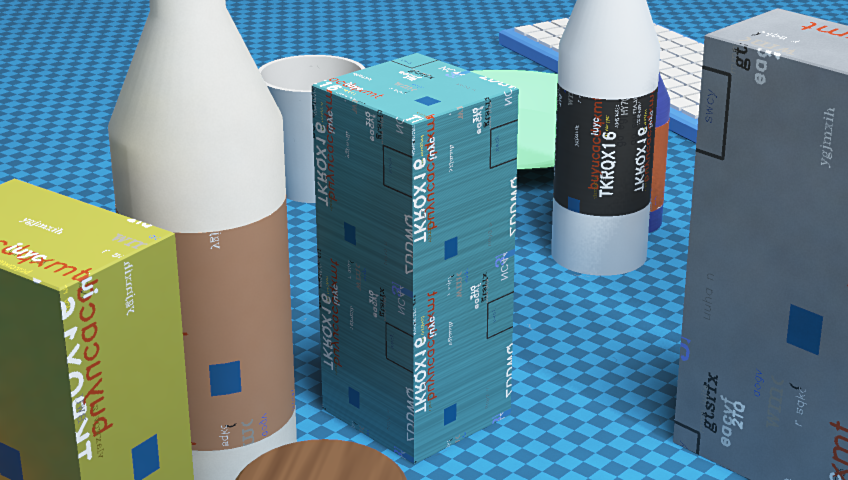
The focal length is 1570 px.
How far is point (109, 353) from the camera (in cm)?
60.9
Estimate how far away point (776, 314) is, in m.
0.72
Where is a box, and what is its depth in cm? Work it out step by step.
Pixel: (416, 250)
Opposite edges: (413, 54), (427, 457)
Apparent size = √((427 - 413)² + (457 - 54)²) = 403 px
True size ≈ 20.0 cm
Distance = focal length · true size / apparent size = 1570 · 20.0 / 403 = 77.9 cm
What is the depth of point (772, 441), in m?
0.75
